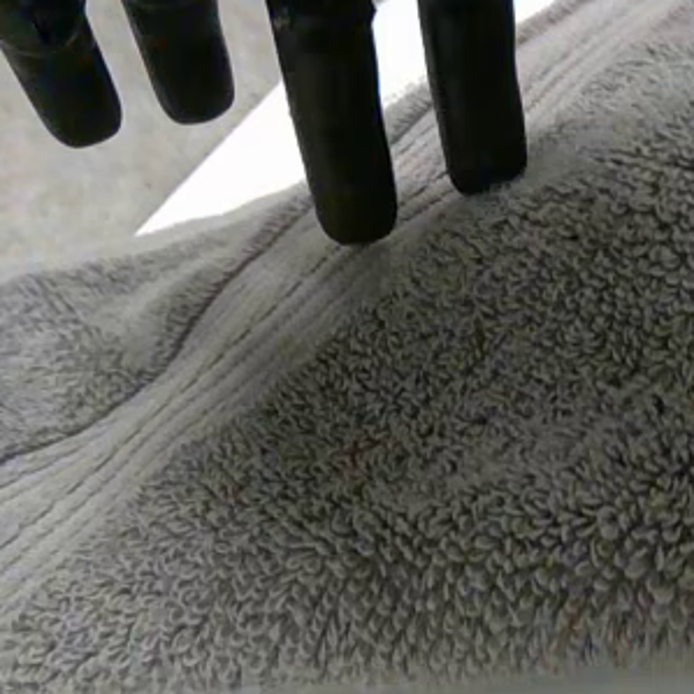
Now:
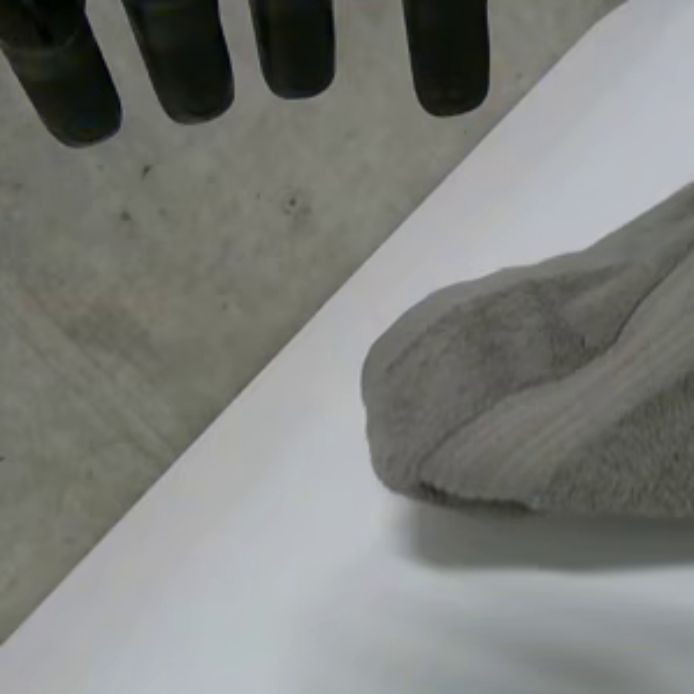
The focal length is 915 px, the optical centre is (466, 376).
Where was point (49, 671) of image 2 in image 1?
out of view
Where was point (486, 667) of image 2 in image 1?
out of view
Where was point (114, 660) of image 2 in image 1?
out of view
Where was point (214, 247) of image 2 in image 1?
out of view
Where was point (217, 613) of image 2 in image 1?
out of view
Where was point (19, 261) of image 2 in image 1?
out of view
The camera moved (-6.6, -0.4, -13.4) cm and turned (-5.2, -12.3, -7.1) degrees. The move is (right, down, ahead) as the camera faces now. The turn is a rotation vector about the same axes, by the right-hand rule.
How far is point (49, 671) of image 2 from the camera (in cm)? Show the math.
In image 1: out of view, so can't triangulate
Estimated depth ≈ 52.7 cm
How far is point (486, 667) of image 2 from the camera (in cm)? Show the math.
In image 1: out of view, so can't triangulate
Estimated depth ≈ 32.5 cm
